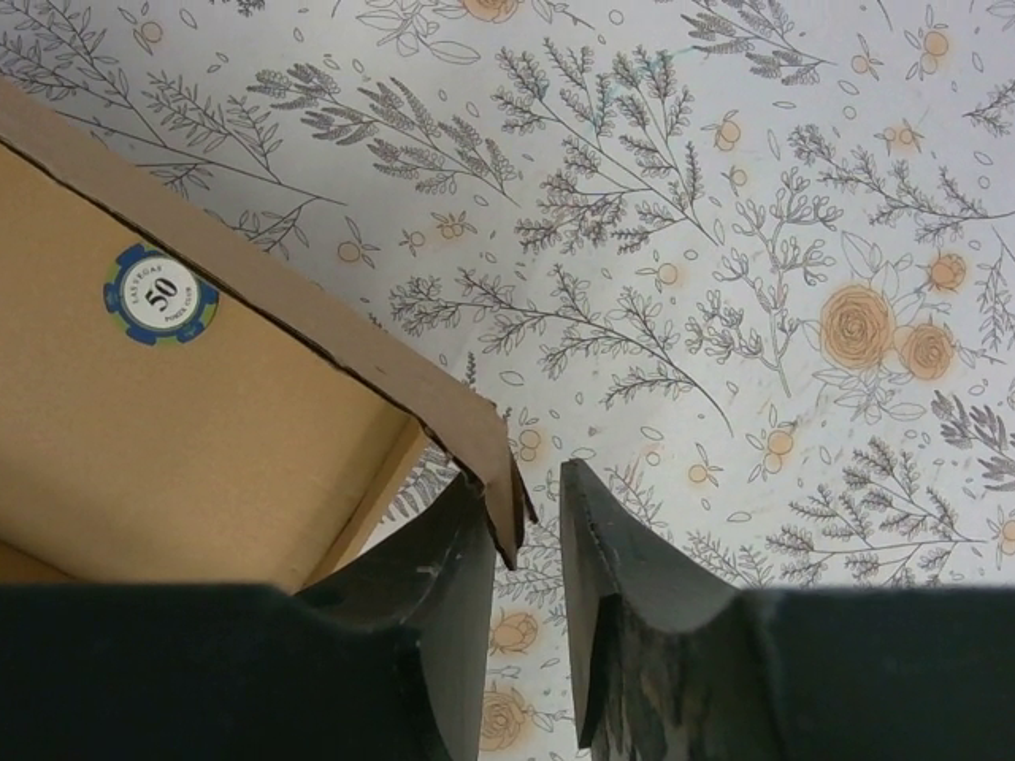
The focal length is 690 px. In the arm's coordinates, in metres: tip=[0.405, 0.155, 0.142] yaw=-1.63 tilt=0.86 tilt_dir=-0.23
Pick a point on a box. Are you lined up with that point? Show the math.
Box: pixel (140, 419)
Where the gripper would land if lowered straight down: (466, 421)
Offset right in the picture ≈ -0.125 m
Offset up in the picture ≈ 0.004 m
Picture right, in the arm's axes = (cos(yaw), sin(yaw)) = (cos(-1.63), sin(-1.63)) = (-0.059, -0.998)
Picture up, in the arm's axes = (-sin(yaw), cos(yaw)) = (0.998, -0.059)
Move = offset right × picture right + offset up × picture up = -0.125 × (-0.059, -0.998) + 0.004 × (0.998, -0.059) = (0.011, 0.125) m
Goal = tip + move = (0.405, 0.155) + (0.011, 0.125) = (0.416, 0.280) m
Length of the move = √(0.011² + 0.125²) = 0.125 m
Lined up (within 0.02 m)? 0.125 ≥ 0.02, so no
